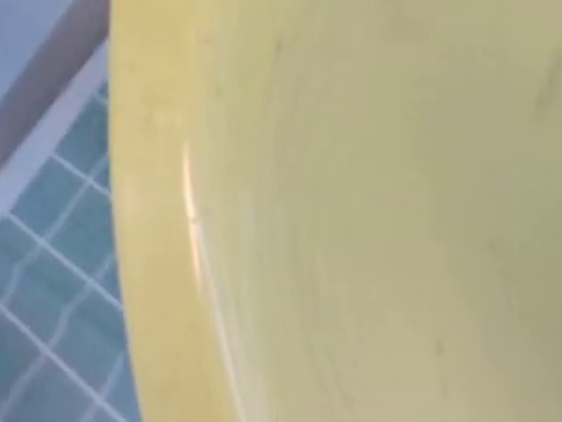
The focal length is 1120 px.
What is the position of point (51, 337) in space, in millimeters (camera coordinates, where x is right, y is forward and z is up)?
(-119, 596, -65)

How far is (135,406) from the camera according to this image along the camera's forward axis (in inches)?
21.42

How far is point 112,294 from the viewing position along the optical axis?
0.585 metres

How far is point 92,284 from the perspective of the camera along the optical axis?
59.6 centimetres

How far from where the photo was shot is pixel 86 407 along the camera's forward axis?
561 millimetres

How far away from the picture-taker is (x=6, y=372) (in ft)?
1.984

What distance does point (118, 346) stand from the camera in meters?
0.567

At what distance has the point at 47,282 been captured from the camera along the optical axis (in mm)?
616

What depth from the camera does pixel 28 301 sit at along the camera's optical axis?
24.33 inches

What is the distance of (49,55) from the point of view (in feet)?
2.361
